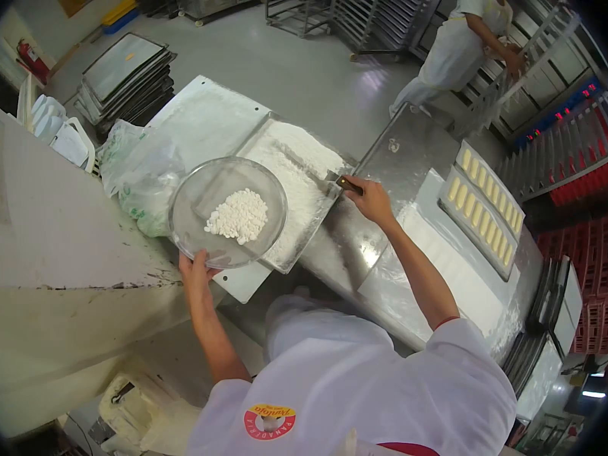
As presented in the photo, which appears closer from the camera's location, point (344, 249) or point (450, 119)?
point (344, 249)

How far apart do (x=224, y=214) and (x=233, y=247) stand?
0.275 feet

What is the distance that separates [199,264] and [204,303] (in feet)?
0.23

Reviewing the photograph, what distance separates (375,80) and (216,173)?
2.04 m

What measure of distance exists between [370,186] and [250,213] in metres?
0.26

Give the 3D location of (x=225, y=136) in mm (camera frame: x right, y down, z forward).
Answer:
(-219, -260, 598)

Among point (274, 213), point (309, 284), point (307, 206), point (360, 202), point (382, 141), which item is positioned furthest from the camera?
point (309, 284)

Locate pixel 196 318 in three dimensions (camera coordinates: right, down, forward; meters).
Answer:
(-0.182, 0.156, 0.346)

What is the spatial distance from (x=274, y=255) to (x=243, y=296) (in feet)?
0.42

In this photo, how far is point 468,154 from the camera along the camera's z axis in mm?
669

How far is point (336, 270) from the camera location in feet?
1.87

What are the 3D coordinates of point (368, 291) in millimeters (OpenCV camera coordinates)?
(165, 160, 563)

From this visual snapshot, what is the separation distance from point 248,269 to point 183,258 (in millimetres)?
174

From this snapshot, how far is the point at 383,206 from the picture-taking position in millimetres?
435

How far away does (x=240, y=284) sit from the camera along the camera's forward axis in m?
0.54

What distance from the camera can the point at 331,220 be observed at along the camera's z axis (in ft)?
1.92

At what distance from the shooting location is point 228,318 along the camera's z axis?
114.5 cm

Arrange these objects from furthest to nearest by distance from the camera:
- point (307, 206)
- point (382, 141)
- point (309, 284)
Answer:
point (309, 284)
point (382, 141)
point (307, 206)

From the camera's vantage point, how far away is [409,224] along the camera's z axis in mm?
600

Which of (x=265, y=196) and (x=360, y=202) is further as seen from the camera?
(x=265, y=196)

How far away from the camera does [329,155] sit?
1.964 ft

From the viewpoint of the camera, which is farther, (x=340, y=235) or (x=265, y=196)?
(x=340, y=235)

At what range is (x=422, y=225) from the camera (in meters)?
0.60
